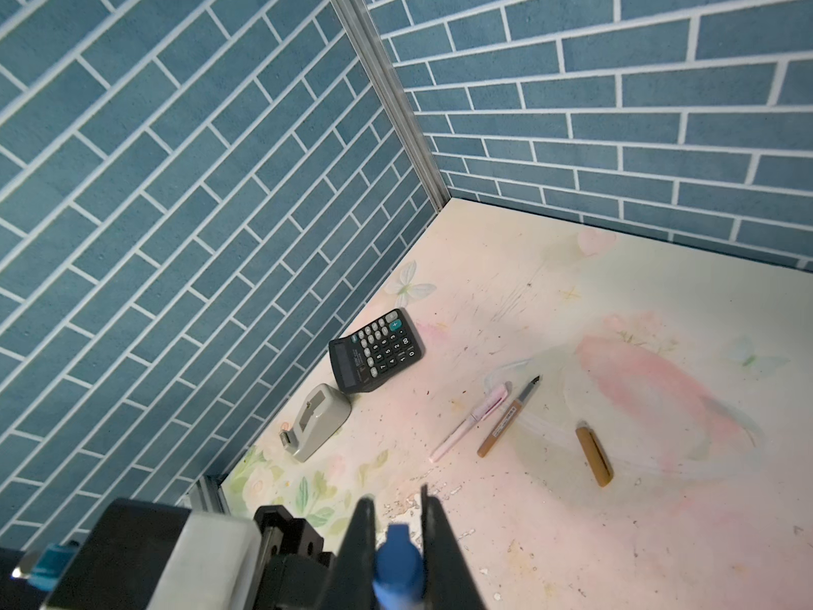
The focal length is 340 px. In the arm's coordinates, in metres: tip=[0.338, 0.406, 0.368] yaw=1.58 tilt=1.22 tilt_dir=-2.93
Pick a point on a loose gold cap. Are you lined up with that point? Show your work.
Loose gold cap: pixel (593, 456)
Going straight down, the gripper lands at: (565, 594)
Error right in the image ≈ 0.063 m
Error up in the image ≈ 0.110 m
Image right, in the arm's axes = (cos(yaw), sin(yaw)) = (cos(1.58), sin(1.58)) = (-0.009, 1.000)
Image up, in the arm's axes = (-sin(yaw), cos(yaw)) = (-1.000, -0.009)
Move = error right × image right + error up × image up = 0.063 × (-0.009, 1.000) + 0.110 × (-1.000, -0.009) = (-0.111, 0.062) m
New position = tip + move = (0.338, 0.406) + (-0.111, 0.062) = (0.227, 0.468) m
Distance to move = √((-0.111)² + 0.062²) = 0.127 m
Lined up (within 0.02 m)? 0.127 ≥ 0.02, so no
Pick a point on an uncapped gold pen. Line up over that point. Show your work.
Uncapped gold pen: pixel (509, 418)
Going straight down, the gripper lands at: (565, 594)
Error right in the image ≈ -0.015 m
Error up in the image ≈ 0.169 m
Image right, in the arm's axes = (cos(yaw), sin(yaw)) = (cos(1.58), sin(1.58)) = (-0.009, 1.000)
Image up, in the arm's axes = (-sin(yaw), cos(yaw)) = (-1.000, -0.009)
Move = error right × image right + error up × image up = -0.015 × (-0.009, 1.000) + 0.169 × (-1.000, -0.009) = (-0.169, -0.017) m
New position = tip + move = (0.338, 0.406) + (-0.169, -0.017) = (0.169, 0.389) m
Distance to move = √((-0.169)² + (-0.017)²) = 0.170 m
Lined up before moving (within 0.02 m)? 0.170 ≥ 0.02, so no
